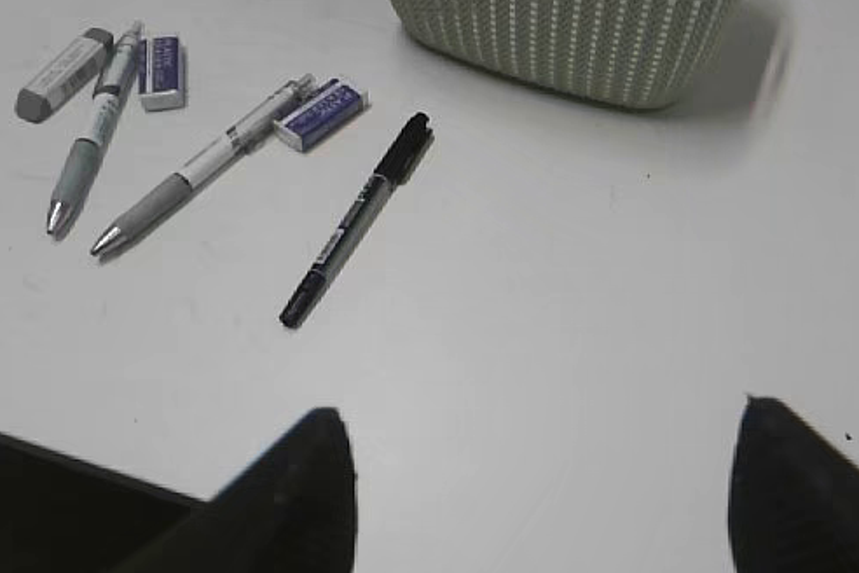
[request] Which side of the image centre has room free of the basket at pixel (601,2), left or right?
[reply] left
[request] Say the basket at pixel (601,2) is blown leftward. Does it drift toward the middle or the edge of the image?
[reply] the middle
